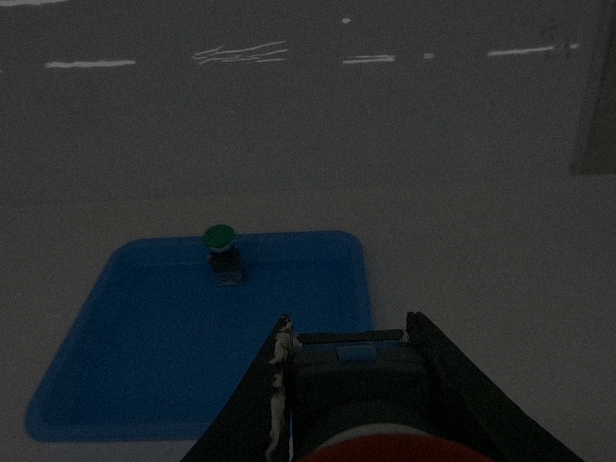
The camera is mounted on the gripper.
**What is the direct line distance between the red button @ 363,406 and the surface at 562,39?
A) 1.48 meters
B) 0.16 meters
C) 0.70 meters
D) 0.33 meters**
C

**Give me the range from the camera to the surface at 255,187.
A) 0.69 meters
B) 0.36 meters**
A

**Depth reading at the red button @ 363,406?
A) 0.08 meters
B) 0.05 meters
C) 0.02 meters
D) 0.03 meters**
A

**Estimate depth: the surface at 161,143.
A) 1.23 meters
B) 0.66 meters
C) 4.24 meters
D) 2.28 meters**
B

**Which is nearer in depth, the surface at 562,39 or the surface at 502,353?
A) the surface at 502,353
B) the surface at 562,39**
A

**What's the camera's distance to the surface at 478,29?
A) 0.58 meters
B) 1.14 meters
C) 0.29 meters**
A

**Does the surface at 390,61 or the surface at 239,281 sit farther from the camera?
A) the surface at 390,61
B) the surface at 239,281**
A

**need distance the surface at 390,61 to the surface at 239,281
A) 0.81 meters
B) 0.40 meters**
B

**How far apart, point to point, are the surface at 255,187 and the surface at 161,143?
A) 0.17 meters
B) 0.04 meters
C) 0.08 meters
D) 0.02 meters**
A

